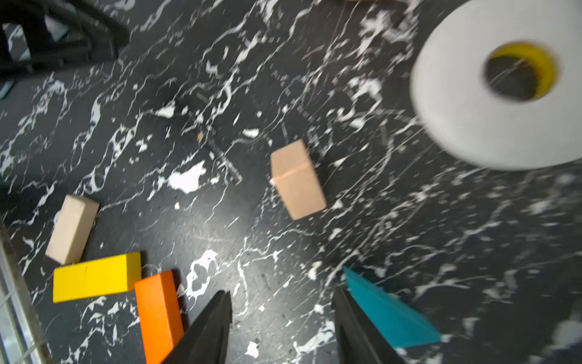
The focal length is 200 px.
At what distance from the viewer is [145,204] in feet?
0.669

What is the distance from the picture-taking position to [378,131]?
162 mm

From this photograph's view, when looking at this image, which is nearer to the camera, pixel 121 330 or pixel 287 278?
pixel 287 278

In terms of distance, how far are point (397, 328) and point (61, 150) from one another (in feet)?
1.225

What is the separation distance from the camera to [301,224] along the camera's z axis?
0.166 meters

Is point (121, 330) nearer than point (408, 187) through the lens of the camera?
No

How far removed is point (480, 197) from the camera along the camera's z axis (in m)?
0.140

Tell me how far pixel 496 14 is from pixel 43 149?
0.466 metres

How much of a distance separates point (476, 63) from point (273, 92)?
152 millimetres

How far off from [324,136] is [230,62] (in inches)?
4.73

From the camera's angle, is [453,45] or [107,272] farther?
[107,272]

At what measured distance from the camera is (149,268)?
7.59 inches

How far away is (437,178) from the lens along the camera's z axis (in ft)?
0.486

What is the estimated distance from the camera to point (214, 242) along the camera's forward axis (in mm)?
181

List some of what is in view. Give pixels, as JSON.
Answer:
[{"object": "blue triangle", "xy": [387, 311]}]

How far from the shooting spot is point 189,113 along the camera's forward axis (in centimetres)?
20.7

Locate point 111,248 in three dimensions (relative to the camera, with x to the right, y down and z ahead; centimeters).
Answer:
(-17.3, 6.1, 20.6)

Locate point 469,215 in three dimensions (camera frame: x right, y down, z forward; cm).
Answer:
(13.0, 2.0, 14.0)
